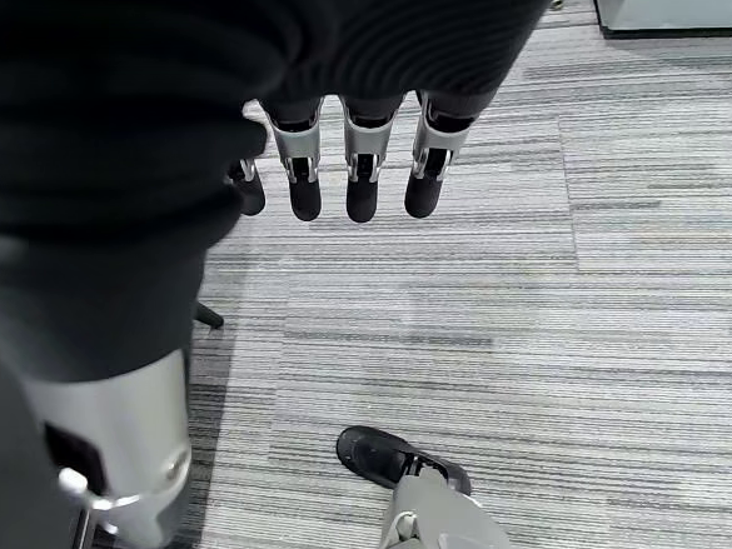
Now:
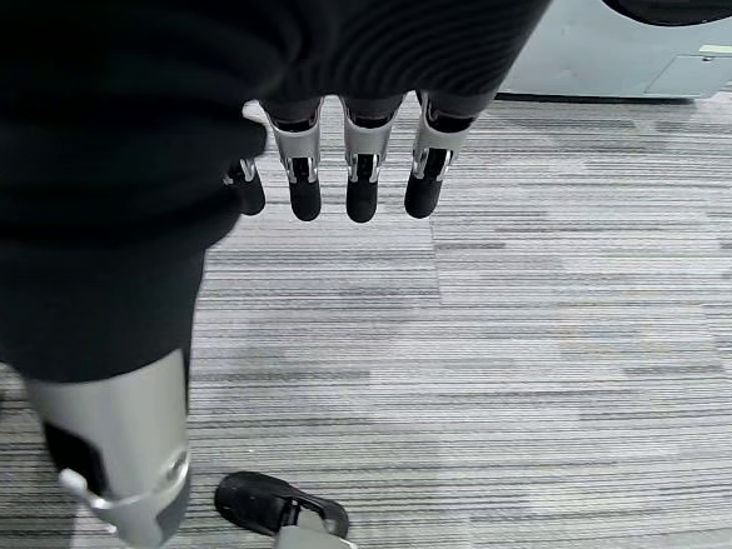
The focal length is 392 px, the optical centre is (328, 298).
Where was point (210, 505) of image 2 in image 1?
[332, 453]
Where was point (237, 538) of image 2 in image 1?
[356, 486]
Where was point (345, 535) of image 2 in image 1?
[468, 494]
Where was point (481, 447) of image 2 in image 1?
[623, 426]
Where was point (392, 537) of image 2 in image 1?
[516, 508]
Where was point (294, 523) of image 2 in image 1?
[415, 474]
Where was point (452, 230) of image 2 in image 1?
[593, 188]
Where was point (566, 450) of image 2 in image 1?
[730, 438]
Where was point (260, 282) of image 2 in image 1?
[377, 246]
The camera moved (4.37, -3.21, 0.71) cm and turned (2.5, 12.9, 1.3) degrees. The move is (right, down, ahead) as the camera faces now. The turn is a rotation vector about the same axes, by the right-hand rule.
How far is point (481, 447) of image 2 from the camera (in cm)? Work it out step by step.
Match in image 1: (623, 426)
Lens distortion: small
Corrected for the turn = (623, 426) rotated by (-2.5, -12.9, -1.3) degrees = (508, 423)
Shift in x = 508 − 481 = 27 px
Pixels from centre = 508 − 328 = 180 px
Depth = (focal length × move right − pixels from centre × move ahead) ÷ shift = (392 × 4.37 − 180 × 0.71) ÷ 27 = (1713.04 − 127.8) ÷ 27 = 1585.24 ÷ 27 = 58.7 cm
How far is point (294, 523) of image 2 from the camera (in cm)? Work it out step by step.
Match in image 1: (415, 474)
Lens distortion: small
Corrected for the turn = (415, 474) rotated by (-2.5, -12.9, -1.3) degrees = (330, 489)
Shift in x = 330 − 294 = 36 px
Pixels from centre = 330 − 328 = 2 px
Depth = (focal length × move right − pixels from centre × move ahead) ÷ shift = (392 × 4.37 − 2 × 0.71) ÷ 36 = (1713.04 − 1.42) ÷ 36 = 1711.62 ÷ 36 = 47.5 cm
